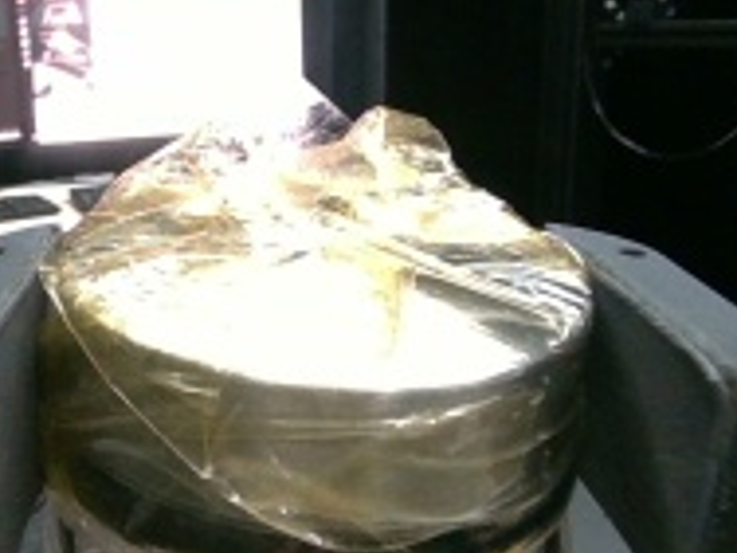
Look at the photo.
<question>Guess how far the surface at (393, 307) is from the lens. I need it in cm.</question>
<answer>8.3 cm.</answer>
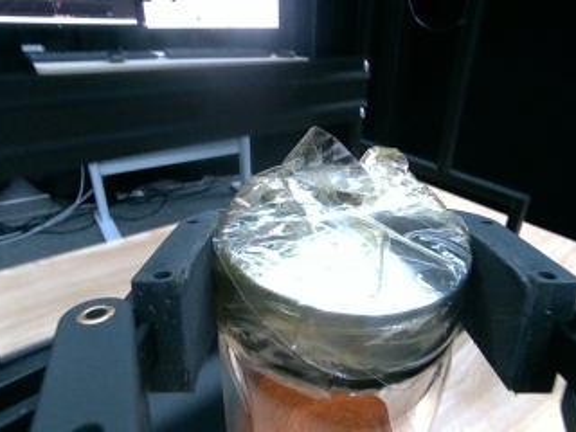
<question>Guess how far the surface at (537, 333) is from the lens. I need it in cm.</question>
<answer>7.0 cm.</answer>
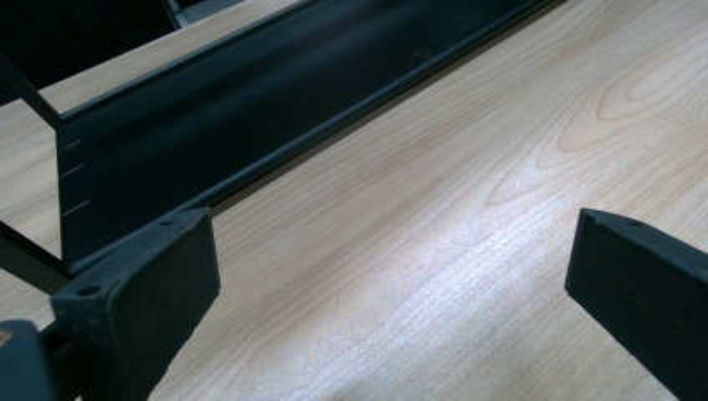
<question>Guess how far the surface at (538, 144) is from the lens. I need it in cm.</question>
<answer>23.7 cm.</answer>
